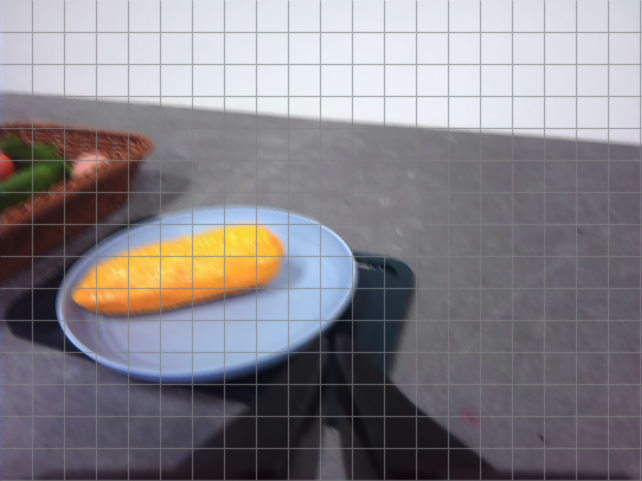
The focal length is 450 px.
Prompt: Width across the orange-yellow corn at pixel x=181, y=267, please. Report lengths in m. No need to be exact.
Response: 0.05 meters

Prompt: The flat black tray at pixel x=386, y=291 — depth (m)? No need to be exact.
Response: 0.34 meters

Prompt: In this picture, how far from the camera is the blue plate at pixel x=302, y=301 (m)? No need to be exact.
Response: 0.32 meters

